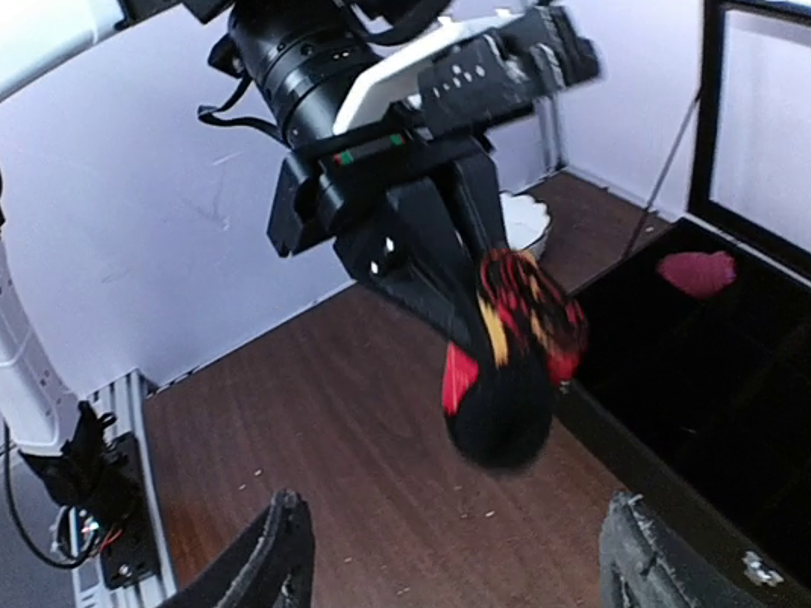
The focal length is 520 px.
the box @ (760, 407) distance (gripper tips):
37.1 cm.
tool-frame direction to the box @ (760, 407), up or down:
Down.
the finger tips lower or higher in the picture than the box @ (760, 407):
Lower.
